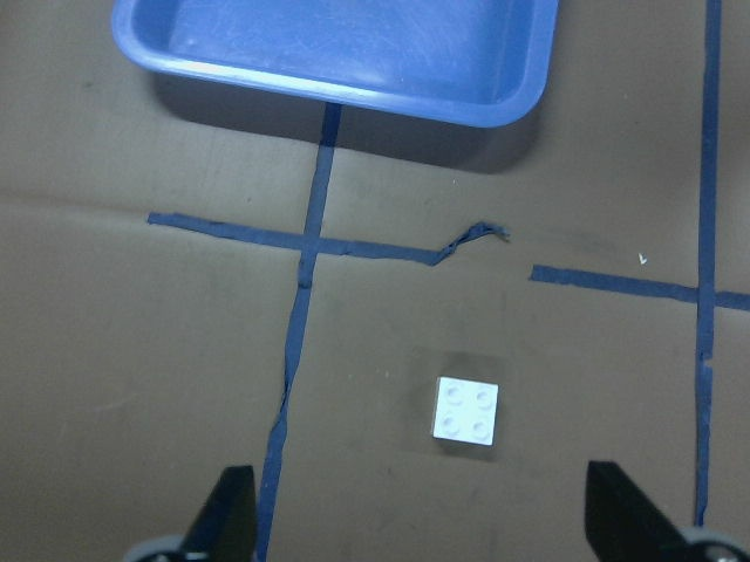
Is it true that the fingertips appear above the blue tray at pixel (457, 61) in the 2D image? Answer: no
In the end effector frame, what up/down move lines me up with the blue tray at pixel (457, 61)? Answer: 0.178 m up
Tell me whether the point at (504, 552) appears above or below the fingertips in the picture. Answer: below
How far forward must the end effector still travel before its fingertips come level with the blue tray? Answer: approximately 0.214 m
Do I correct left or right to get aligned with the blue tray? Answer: right
